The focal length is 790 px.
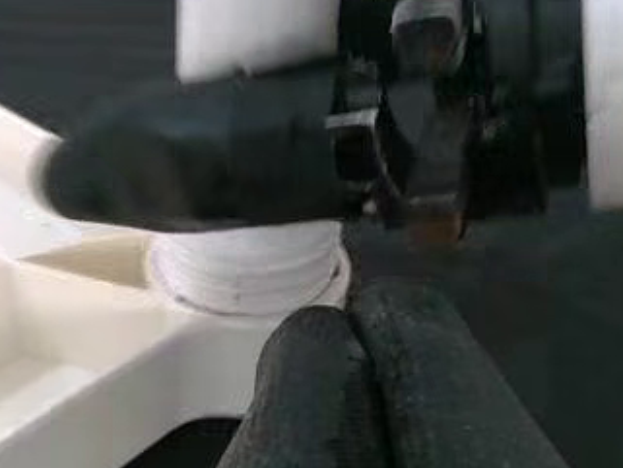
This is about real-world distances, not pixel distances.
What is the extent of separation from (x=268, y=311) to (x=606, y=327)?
131 mm

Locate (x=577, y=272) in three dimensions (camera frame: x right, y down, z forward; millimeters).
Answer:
(98, 14, 288)

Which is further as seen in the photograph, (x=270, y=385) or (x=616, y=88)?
(x=616, y=88)

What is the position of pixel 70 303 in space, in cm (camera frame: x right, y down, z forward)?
(-6.0, 1.7, 19.4)

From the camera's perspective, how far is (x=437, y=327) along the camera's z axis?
0.079 m

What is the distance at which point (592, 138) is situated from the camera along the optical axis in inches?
5.19

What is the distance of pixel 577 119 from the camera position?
13.2 centimetres

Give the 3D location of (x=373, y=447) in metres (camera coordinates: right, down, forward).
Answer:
(0.005, 0.018, 0.066)

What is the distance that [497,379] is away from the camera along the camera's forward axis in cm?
7.4

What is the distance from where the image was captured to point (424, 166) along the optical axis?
13.5cm

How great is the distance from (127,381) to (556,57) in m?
0.119

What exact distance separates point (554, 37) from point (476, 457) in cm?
8.8

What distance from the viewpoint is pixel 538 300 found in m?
0.272

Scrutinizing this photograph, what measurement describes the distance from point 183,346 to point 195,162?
0.063 meters

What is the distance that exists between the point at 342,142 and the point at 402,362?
0.071 metres

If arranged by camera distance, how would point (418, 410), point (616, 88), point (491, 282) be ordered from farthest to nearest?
point (491, 282) → point (616, 88) → point (418, 410)

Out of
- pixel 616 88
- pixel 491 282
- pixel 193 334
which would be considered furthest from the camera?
pixel 491 282

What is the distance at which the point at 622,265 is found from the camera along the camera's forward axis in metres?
0.296

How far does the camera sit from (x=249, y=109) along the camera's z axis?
0.472ft

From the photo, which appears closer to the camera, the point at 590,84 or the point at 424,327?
the point at 424,327

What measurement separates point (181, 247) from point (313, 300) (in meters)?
0.036

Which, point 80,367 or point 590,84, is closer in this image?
point 590,84

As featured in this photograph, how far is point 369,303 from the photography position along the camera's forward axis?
88 millimetres
